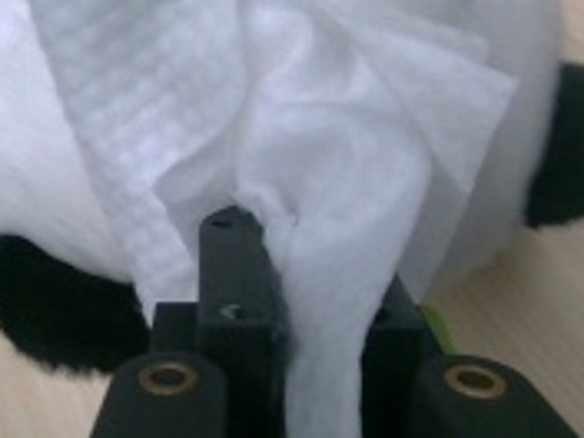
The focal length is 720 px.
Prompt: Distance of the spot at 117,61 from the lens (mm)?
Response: 110 millimeters

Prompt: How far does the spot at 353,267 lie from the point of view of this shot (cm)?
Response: 8.6 centimeters

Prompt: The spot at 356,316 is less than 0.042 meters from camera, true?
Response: No

